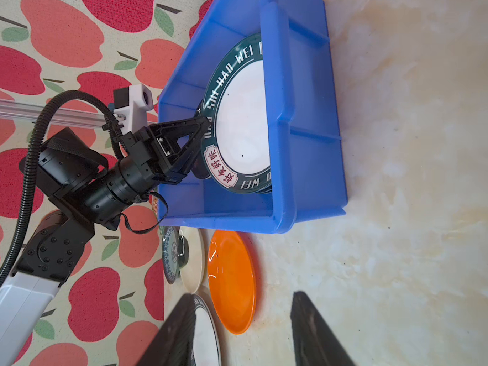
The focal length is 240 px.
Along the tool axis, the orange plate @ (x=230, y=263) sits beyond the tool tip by 9 inches.
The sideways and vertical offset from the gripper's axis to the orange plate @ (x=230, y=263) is 1 inch left and 9 inches down.
